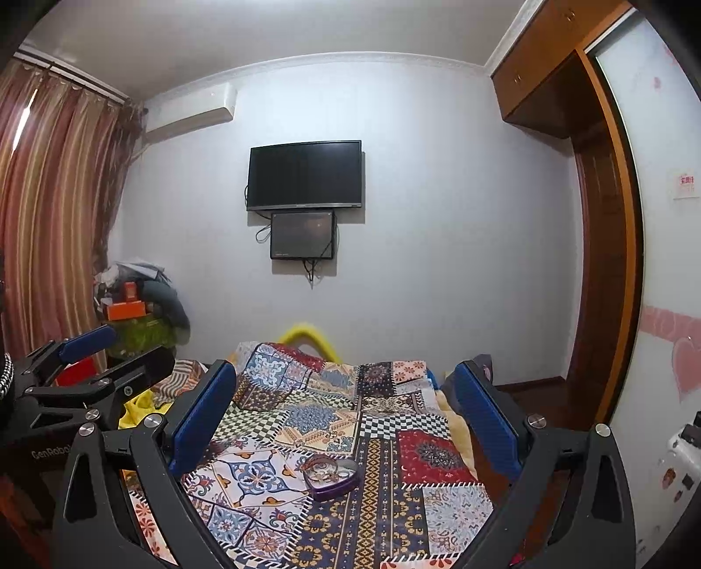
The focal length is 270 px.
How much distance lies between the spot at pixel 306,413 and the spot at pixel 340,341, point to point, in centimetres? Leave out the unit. 111.3
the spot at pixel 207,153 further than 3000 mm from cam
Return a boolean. False
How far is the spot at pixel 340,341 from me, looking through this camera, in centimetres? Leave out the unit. 172.6
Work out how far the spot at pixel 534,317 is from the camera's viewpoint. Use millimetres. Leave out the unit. 1603
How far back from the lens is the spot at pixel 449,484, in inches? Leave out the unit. 14.1
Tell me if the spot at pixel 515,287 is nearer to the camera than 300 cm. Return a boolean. True
